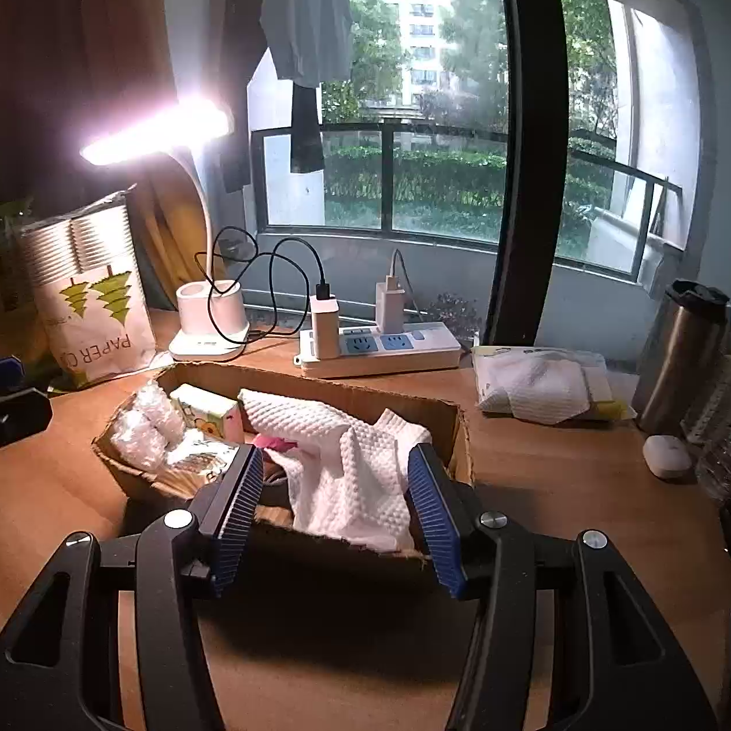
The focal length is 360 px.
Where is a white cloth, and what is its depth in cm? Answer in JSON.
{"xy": [347, 465], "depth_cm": 20.1}
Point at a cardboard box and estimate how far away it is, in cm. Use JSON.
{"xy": [444, 418], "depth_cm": 26.0}
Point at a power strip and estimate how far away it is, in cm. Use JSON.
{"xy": [425, 346], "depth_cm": 41.2}
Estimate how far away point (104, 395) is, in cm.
37.0
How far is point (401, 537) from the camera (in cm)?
17.5
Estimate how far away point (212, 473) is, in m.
0.242
